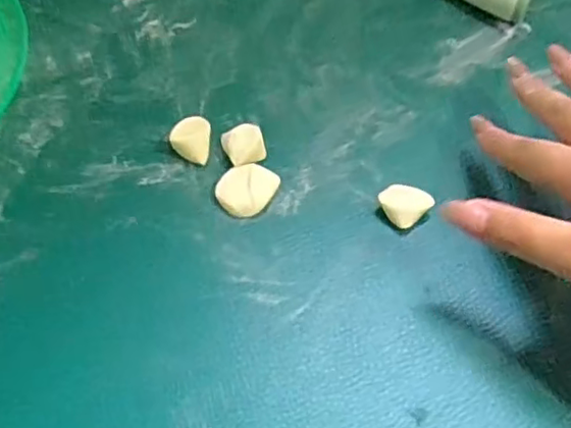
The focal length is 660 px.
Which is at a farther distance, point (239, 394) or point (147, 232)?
point (147, 232)

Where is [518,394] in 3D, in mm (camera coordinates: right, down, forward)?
(111, 86, 318)

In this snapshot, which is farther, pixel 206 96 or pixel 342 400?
pixel 206 96

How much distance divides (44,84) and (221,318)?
0.641 feet

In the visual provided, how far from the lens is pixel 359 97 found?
0.406 metres

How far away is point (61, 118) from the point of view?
0.393 metres

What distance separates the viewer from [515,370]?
324 mm

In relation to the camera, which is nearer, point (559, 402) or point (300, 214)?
point (559, 402)

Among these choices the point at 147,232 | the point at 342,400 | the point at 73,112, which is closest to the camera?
the point at 342,400

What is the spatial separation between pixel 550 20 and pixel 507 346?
23.2 centimetres

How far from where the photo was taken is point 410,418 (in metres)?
0.310

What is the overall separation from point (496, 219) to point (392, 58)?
16.9 centimetres

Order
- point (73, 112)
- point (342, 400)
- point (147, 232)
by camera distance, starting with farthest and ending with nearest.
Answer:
1. point (73, 112)
2. point (147, 232)
3. point (342, 400)

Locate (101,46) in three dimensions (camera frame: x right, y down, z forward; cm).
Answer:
(-12.0, -10.9, 42.3)

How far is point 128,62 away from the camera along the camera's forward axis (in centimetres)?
41.6

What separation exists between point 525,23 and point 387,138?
5.35 inches

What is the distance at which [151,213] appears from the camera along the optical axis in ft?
1.187

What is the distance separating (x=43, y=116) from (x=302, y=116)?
0.516 ft

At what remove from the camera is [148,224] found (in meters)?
0.358

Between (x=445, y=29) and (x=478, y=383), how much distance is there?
9.13 inches

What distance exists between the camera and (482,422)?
0.311 metres

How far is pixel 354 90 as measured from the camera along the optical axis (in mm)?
409

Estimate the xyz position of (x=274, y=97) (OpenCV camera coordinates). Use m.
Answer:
(-0.007, -0.072, 0.405)
